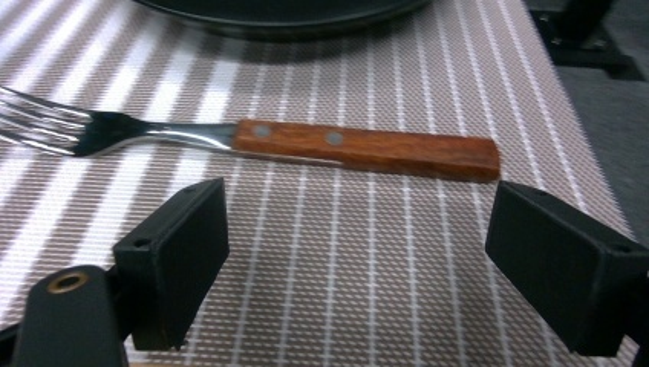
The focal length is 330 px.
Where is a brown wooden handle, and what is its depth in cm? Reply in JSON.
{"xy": [461, 158], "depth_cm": 12.2}
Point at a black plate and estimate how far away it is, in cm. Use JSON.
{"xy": [256, 19], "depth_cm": 13.8}
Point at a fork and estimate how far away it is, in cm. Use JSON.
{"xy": [66, 130], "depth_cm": 13.6}
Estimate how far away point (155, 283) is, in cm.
6.1
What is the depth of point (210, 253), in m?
0.081
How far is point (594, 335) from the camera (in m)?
0.063
